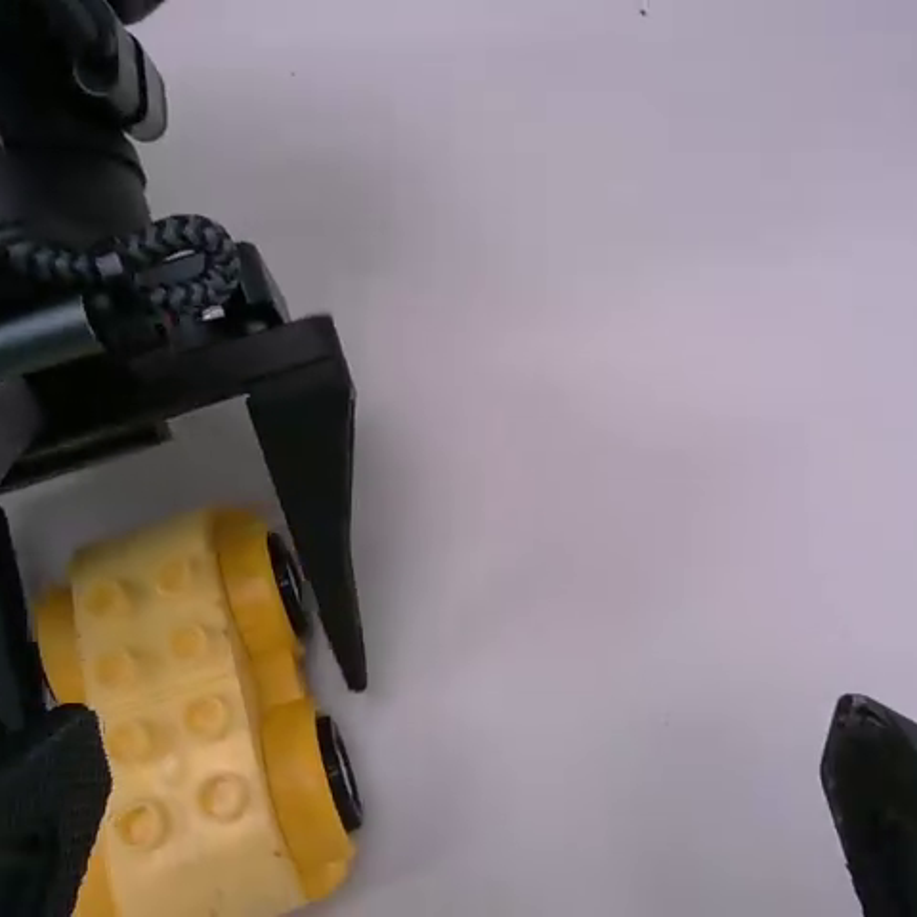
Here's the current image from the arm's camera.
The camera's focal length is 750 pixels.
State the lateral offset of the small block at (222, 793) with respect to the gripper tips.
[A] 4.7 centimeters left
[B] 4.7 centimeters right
A
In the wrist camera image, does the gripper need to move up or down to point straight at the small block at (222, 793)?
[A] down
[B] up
A
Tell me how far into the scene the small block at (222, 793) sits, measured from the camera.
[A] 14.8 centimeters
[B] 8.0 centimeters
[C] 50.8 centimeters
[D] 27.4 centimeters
A
